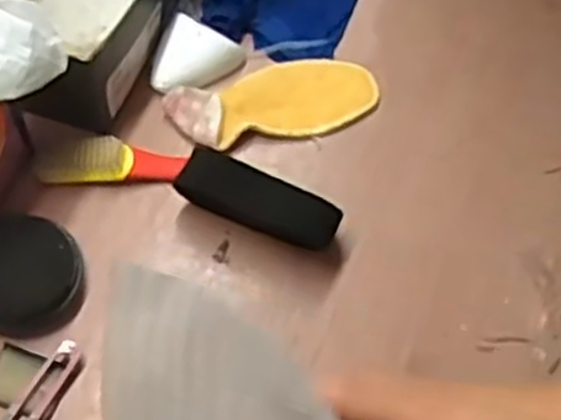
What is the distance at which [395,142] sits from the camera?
0.74 metres

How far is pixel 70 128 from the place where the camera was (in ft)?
2.43

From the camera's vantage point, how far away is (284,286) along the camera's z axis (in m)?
0.68

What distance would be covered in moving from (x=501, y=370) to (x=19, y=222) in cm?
38.1

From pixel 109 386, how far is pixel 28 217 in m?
0.25

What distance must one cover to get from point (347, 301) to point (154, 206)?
0.578ft

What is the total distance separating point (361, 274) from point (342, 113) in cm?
14.9

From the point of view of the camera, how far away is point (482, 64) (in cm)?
78.2

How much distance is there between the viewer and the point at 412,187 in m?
0.72

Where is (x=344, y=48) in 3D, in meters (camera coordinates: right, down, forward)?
(0.056, -0.143, 0.789)

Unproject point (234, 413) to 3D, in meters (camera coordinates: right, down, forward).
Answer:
(-0.025, 0.111, 0.467)

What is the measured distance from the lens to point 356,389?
0.44 m

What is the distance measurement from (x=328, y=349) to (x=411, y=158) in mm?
187

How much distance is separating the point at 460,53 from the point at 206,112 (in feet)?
0.77

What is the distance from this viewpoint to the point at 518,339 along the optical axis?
0.65m

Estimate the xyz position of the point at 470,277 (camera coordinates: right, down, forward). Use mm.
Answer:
(145, 53, 677)

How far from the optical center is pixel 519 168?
2.401 feet

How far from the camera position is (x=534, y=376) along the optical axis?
0.65 metres
